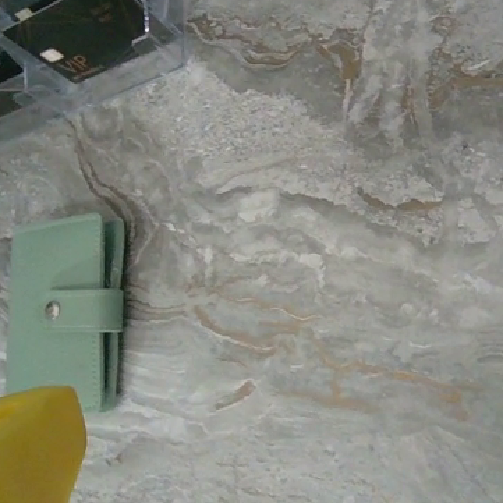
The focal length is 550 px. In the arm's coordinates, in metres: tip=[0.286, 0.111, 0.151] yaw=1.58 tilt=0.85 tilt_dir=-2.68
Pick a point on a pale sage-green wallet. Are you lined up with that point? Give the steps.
Pale sage-green wallet: at (66, 305)
Spot straight below the gripper: (491, 384)
Offset right in the image ≈ -0.208 m
Offset up in the image ≈ 0.041 m
Image right, in the arm's axes = (cos(yaw), sin(yaw)) = (cos(1.58), sin(1.58)) = (-0.009, 1.000)
Image up, in the arm's axes = (-sin(yaw), cos(yaw)) = (-1.000, -0.009)
Move = offset right · image right + offset up · image up = -0.208 · (-0.009, 1.000) + 0.041 · (-1.000, -0.009) = (-0.039, -0.208) m
Goal = tip + move = (0.286, 0.111) + (-0.039, -0.208) = (0.247, -0.097) m
Distance to move = √((-0.039)² + (-0.208)²) = 0.212 m
Lined up (within 0.02 m)? 0.212 ≥ 0.02, so no
